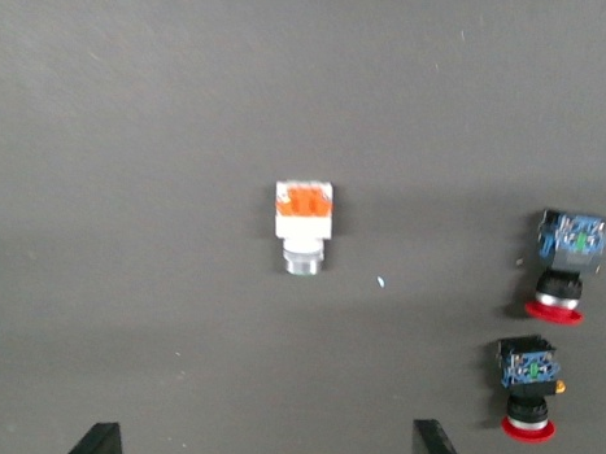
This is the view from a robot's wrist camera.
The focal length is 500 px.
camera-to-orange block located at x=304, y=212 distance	337 millimetres
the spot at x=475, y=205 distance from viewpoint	361 millimetres
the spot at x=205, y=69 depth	343 millimetres
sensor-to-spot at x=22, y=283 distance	380 millimetres
